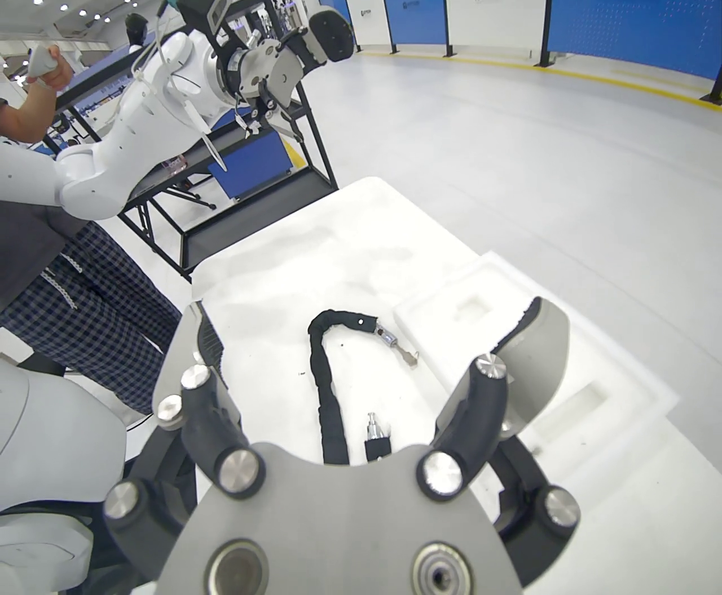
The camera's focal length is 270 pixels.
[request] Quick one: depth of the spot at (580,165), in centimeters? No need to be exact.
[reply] Around 140cm.
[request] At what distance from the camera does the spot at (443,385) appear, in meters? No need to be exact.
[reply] That's 0.37m.
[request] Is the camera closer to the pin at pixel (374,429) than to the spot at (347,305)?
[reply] Yes
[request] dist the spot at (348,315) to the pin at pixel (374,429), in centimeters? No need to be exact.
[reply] Estimated: 19cm.
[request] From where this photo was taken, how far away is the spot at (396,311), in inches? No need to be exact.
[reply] It's 17in away.
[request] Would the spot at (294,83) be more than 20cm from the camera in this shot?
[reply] Yes
